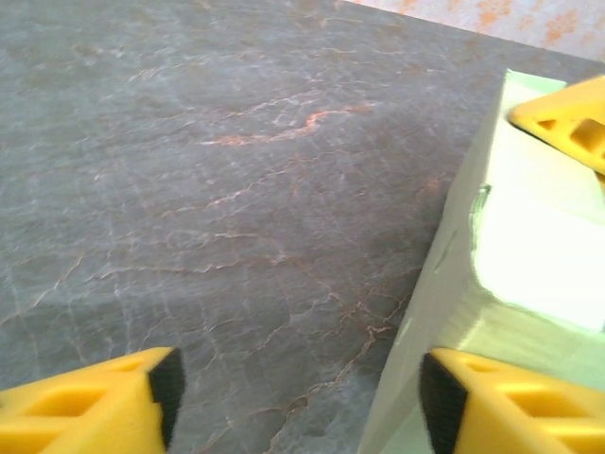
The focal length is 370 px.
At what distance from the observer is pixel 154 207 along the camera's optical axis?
0.217 meters

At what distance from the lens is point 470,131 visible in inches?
14.97

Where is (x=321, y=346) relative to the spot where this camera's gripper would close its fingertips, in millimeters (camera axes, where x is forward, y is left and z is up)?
(101, -11, -27)

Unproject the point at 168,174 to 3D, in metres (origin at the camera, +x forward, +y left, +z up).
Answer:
(0.235, 0.082, 0.034)

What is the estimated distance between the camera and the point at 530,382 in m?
0.071

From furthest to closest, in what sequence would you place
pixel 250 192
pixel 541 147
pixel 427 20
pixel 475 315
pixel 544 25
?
pixel 544 25, pixel 427 20, pixel 250 192, pixel 541 147, pixel 475 315

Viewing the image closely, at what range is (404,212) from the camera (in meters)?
0.277

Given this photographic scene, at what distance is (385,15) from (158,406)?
0.567m

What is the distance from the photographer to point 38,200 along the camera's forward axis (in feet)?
0.653

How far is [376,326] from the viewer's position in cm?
21.1

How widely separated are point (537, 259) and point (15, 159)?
0.837ft

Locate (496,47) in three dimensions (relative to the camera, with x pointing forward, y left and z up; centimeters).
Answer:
(56.7, -30.6, 27.7)

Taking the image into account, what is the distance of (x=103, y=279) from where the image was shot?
0.602 feet

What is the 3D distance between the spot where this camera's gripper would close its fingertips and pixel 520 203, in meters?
0.078

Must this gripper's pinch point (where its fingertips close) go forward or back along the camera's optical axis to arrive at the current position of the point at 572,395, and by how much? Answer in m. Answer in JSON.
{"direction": "back", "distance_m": 0.027}

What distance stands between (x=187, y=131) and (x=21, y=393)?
0.724 feet

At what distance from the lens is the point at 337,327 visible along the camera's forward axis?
20.4cm

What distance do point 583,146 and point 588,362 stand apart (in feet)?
0.311

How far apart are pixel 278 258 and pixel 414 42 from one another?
409 mm

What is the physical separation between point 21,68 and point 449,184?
33.3cm

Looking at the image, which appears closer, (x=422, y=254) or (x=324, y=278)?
(x=324, y=278)

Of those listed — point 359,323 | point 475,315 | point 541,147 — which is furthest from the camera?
point 359,323

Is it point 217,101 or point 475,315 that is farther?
point 217,101

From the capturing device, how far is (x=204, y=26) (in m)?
0.358

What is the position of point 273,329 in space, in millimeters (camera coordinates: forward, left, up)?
(193, 13, -53)

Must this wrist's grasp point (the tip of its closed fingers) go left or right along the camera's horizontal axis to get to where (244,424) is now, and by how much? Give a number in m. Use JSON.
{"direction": "left", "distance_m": 0.025}

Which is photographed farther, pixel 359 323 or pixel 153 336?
pixel 359 323
